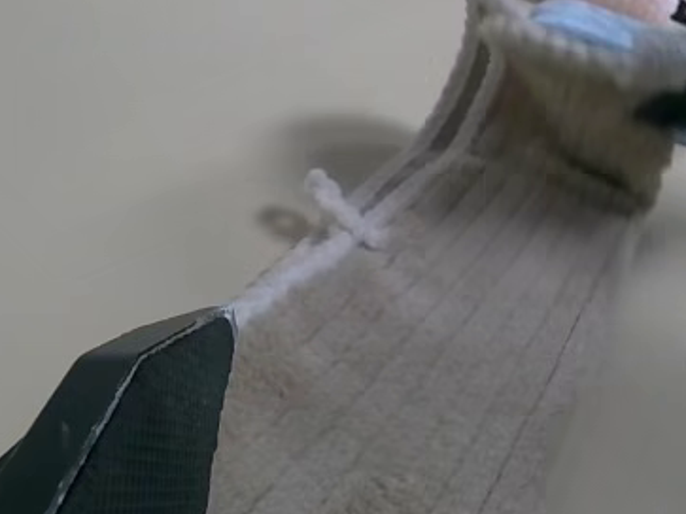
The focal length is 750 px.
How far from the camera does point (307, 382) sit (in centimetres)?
21.7

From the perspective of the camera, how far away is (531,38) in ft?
1.056

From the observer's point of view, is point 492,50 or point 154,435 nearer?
point 154,435

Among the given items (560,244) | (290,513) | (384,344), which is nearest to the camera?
(290,513)

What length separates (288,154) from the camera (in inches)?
13.14

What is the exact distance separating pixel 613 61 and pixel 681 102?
35mm

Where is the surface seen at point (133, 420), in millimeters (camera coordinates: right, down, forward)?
(-19, 15, 71)

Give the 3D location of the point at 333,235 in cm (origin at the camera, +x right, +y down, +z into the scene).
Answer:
(-0.3, -0.8, 28.2)

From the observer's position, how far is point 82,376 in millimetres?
74

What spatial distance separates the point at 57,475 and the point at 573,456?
0.186 meters

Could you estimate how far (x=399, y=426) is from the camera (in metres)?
0.211

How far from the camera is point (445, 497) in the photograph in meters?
0.195

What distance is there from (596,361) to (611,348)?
0.042 feet

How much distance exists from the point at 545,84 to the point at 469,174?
54mm

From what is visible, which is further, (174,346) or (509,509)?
(509,509)

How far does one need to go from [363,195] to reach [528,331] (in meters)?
0.093

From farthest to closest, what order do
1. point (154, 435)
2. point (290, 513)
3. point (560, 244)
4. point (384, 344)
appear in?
point (560, 244) → point (384, 344) → point (290, 513) → point (154, 435)

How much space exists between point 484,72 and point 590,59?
5.4cm

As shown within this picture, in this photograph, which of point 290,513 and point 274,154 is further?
point 274,154

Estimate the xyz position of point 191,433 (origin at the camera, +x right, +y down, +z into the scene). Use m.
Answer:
(-0.017, 0.020, 0.087)

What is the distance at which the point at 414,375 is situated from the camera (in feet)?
0.751

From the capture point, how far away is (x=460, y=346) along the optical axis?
24.5 cm

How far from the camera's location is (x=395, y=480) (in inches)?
7.73
